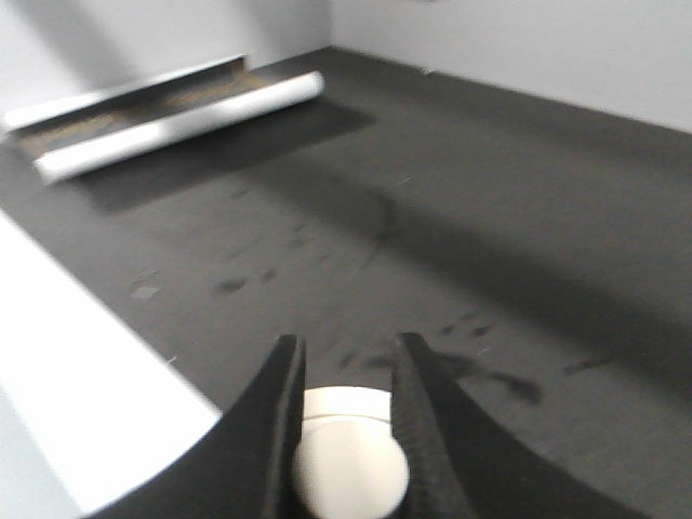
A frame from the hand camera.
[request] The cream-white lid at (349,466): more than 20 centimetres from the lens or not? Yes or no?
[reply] No.
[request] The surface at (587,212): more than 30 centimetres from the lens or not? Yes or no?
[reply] Yes.
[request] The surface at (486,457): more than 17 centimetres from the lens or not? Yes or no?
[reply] No.
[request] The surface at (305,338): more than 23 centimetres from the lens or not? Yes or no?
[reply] Yes.
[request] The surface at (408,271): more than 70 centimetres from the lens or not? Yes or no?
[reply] No.
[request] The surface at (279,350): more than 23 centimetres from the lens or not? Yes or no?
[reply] No.
